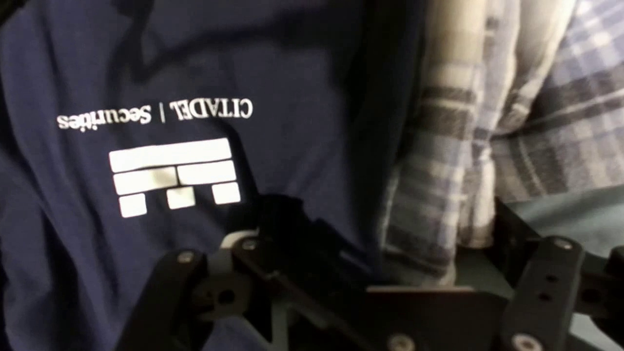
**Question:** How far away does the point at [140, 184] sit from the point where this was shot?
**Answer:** Measured from the camera, the point at [140, 184] is 0.15 m away.

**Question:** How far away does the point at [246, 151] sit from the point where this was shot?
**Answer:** Measured from the camera, the point at [246, 151] is 0.14 m away.

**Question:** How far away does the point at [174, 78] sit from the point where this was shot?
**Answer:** Measured from the camera, the point at [174, 78] is 0.14 m away.

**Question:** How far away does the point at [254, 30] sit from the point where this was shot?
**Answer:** Measured from the camera, the point at [254, 30] is 0.13 m away.

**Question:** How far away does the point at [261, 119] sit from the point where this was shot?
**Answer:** Measured from the camera, the point at [261, 119] is 0.14 m away.

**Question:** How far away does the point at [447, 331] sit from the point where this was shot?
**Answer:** Measured from the camera, the point at [447, 331] is 0.08 m away.

